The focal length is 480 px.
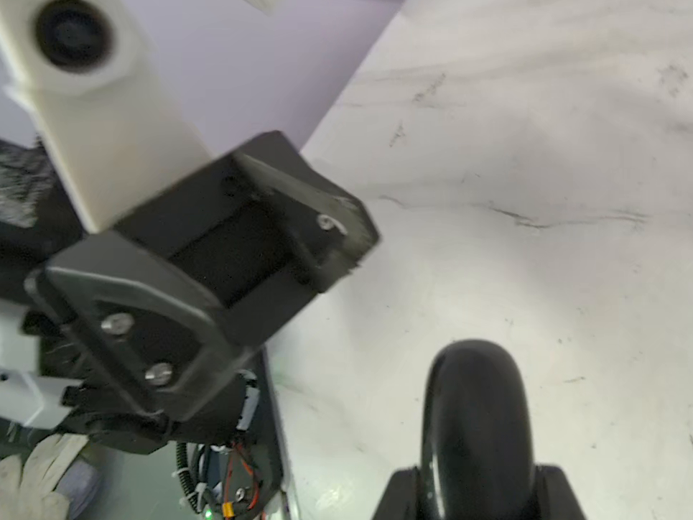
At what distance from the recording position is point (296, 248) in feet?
0.709

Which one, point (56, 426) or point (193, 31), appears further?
point (193, 31)

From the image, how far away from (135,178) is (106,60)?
0.045 m

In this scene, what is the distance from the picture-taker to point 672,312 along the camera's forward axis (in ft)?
0.706

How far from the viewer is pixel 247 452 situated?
48.2cm

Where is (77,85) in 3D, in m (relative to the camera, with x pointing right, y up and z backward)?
(-0.082, 0.053, -0.178)

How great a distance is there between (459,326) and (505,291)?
42 mm

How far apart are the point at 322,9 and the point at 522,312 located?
1.548 ft

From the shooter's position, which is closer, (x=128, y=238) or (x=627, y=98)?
(x=128, y=238)

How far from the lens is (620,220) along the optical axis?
254 mm

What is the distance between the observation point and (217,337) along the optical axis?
150mm

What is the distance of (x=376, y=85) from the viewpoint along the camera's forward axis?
0.562 metres

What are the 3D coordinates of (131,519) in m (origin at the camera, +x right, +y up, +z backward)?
(-0.221, -0.264, -0.637)

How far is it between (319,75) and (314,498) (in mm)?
468

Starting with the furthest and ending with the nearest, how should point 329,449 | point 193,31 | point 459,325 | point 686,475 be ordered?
point 193,31 > point 329,449 > point 459,325 > point 686,475

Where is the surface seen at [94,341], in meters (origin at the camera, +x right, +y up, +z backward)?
(-0.083, -0.025, -0.200)

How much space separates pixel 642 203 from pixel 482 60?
0.226 metres

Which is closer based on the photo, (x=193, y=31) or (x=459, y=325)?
(x=459, y=325)

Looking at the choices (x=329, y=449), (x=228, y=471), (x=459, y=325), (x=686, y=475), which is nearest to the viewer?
(x=686, y=475)

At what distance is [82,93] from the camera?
18.5 cm

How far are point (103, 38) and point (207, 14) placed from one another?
0.465m

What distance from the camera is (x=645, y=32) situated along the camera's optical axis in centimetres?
27.9

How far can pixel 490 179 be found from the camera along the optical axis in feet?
1.168
